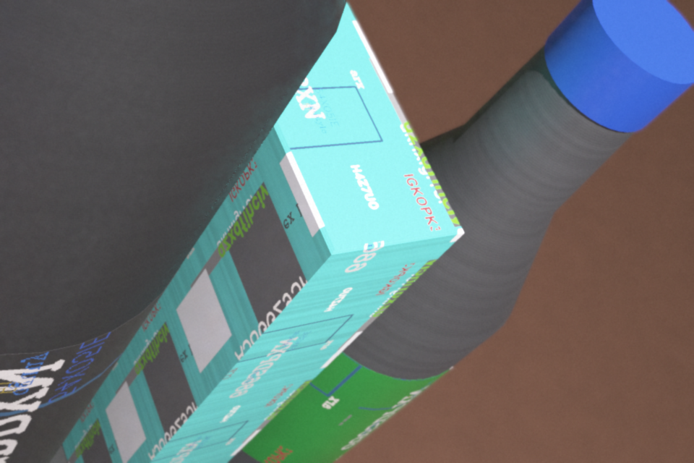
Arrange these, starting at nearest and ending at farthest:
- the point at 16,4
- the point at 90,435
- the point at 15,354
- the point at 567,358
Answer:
the point at 16,4, the point at 15,354, the point at 90,435, the point at 567,358

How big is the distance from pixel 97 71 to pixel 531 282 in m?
1.77

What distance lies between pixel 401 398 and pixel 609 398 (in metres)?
1.58

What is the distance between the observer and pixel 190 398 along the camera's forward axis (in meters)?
0.26

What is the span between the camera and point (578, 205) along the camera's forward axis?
6.702 ft

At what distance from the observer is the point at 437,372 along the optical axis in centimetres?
28.6

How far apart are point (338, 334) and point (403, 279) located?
1.09 inches

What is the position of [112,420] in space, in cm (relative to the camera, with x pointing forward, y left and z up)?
(30.6, 7.2, -5.8)

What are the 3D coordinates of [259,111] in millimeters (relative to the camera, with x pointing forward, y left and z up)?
(153, 13, 18)

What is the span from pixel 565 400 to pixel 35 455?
1569 millimetres

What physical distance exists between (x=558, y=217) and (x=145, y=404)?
5.823 feet

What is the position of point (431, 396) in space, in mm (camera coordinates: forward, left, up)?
(1605, -136, -265)

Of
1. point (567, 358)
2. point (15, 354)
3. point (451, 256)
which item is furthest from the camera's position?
point (567, 358)

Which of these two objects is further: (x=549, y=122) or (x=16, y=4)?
(x=549, y=122)

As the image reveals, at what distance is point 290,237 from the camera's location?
212 mm

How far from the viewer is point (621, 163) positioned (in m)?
2.19

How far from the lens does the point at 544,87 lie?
0.22 metres

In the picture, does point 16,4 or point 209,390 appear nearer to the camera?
point 16,4

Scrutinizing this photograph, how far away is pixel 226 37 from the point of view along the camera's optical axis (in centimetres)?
13.7

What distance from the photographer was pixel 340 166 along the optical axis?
0.702 feet

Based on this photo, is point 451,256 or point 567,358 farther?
point 567,358

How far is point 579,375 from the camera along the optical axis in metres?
1.78

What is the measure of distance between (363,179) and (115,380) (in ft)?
0.41
